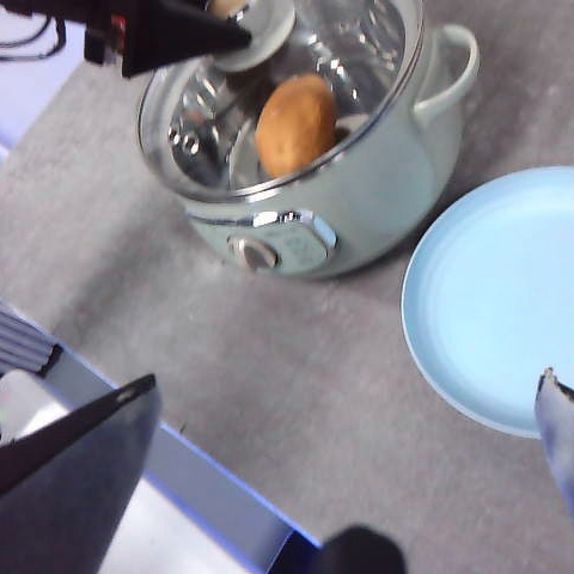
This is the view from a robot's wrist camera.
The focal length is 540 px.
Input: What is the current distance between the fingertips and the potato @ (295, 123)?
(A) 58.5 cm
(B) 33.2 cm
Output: B
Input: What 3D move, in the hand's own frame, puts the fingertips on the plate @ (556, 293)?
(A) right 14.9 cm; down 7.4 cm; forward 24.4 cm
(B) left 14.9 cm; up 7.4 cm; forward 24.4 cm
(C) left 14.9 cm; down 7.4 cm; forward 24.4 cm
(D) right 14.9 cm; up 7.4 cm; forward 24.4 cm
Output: A
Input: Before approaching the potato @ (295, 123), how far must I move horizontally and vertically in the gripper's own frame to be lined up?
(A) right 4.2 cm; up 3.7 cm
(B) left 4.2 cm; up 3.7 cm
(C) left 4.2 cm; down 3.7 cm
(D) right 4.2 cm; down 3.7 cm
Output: B
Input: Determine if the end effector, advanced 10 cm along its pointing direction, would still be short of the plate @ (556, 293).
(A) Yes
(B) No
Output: A
